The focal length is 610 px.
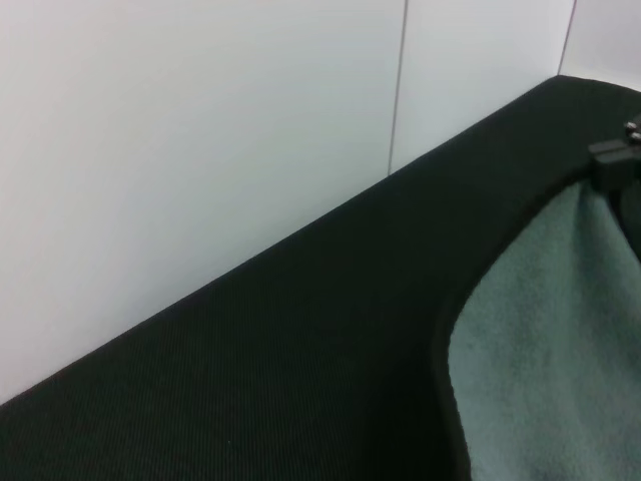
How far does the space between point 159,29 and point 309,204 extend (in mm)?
197

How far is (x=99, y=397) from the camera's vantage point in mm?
333

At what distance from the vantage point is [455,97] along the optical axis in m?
0.603

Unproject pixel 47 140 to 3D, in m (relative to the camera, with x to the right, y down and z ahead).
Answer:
(-0.129, -0.050, 0.298)

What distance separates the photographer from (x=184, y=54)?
0.338 meters

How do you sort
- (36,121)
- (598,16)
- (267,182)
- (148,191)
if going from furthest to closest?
1. (598,16)
2. (267,182)
3. (148,191)
4. (36,121)

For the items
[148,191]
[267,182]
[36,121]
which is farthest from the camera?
[267,182]

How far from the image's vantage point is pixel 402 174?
0.559 metres

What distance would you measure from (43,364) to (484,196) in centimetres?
36.8

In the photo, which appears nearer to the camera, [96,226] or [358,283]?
[96,226]

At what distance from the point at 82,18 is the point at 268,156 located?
0.163 m

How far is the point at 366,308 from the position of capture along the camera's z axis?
1.319ft

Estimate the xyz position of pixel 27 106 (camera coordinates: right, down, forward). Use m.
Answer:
(-0.132, -0.063, 0.284)

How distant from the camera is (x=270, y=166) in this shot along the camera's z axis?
0.429 metres

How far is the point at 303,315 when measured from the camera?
1.295ft

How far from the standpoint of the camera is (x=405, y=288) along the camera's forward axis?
0.421 m

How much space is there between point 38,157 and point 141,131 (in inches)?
2.29

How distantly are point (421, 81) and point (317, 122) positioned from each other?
0.458 ft

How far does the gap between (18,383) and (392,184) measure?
33.5 centimetres

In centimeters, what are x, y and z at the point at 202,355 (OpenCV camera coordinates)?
(-6.6, 6.6, 36.2)

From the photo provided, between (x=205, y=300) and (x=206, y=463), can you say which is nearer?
(x=206, y=463)

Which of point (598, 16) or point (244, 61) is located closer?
point (244, 61)

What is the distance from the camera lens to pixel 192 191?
38.3 cm
